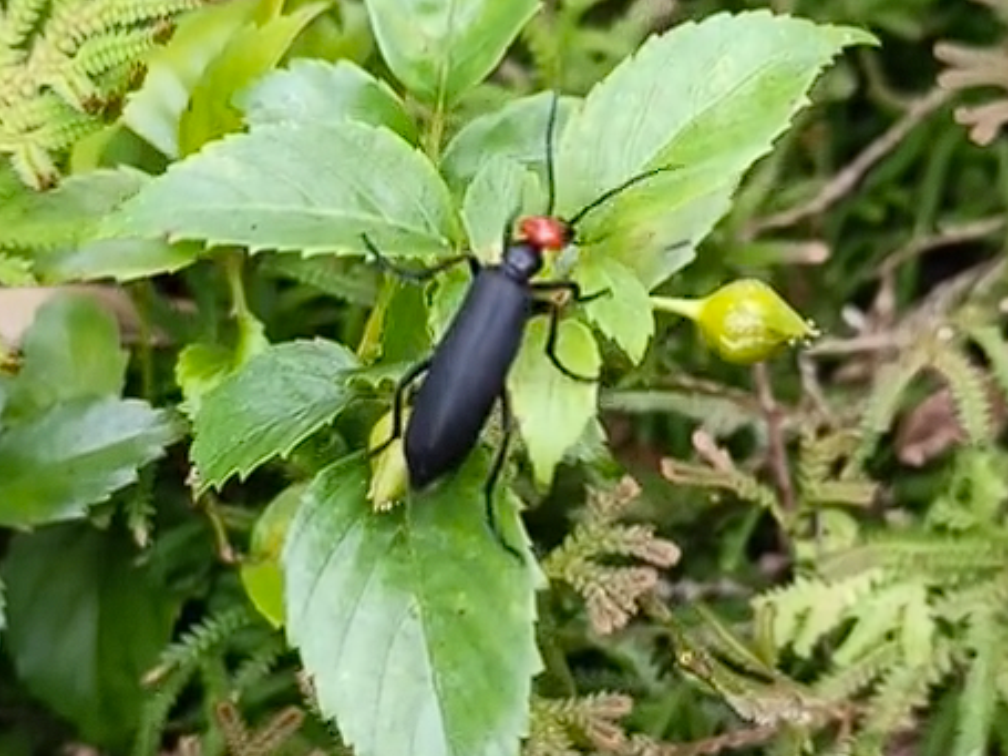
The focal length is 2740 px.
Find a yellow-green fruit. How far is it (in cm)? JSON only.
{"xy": [743, 320], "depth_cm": 18.0}
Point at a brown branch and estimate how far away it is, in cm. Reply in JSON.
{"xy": [856, 165], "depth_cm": 23.3}
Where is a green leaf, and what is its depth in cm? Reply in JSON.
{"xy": [300, 193], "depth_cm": 17.7}
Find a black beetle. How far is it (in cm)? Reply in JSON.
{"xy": [484, 344], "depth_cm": 17.5}
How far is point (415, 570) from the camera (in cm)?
17.6
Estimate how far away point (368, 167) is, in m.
0.178
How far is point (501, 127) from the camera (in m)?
0.192
